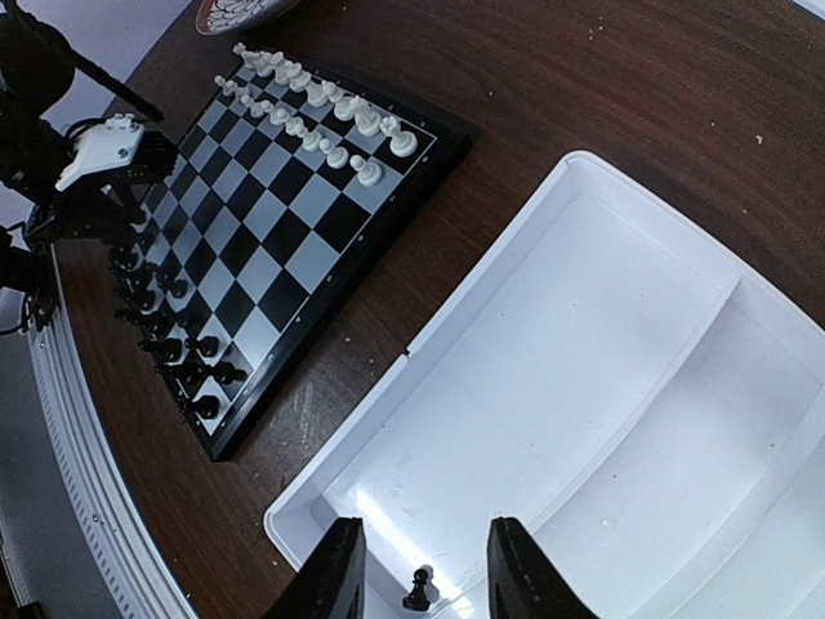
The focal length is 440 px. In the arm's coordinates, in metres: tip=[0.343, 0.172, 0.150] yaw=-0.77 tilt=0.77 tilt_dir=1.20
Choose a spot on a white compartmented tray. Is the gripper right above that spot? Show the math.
White compartmented tray: pixel (611, 390)
Where the gripper would land: (517, 476)
Gap right in the image: about 0.052 m
Gap up in the image: about 0.042 m
Image right, in the arm's axes = (cos(yaw), sin(yaw)) = (cos(-0.77), sin(-0.77)) = (0.718, -0.696)
Image up, in the arm's axes = (-sin(yaw), cos(yaw)) = (0.696, 0.718)
Move = gap right * image right + gap up * image up = 0.052 * (0.718, -0.696) + 0.042 * (0.696, 0.718) = (0.067, -0.006) m
New position = tip + move = (0.343, 0.172) + (0.067, -0.006) = (0.410, 0.166) m
Distance to move = sqrt(0.067^2 + (-0.006)^2) = 0.067 m
Lined up (within 0.02 m)? 0.067 >= 0.02, so no
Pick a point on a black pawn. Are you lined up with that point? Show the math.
Black pawn: pixel (417, 600)
Where the gripper would land: (517, 476)
Gap right in the image: about -0.055 m
Gap up in the image: about -0.073 m
Image right, in the arm's axes = (cos(yaw), sin(yaw)) = (cos(-0.77), sin(-0.77)) = (0.718, -0.696)
Image up, in the arm's axes = (-sin(yaw), cos(yaw)) = (0.696, 0.718)
Move = gap right * image right + gap up * image up = -0.055 * (0.718, -0.696) + (-0.073) * (0.696, 0.718) = (-0.090, -0.014) m
New position = tip + move = (0.343, 0.172) + (-0.090, -0.014) = (0.253, 0.158) m
Distance to move = sqrt((-0.090)^2 + (-0.014)^2) = 0.091 m
Lined up (within 0.02 m)? 0.091 >= 0.02, so no
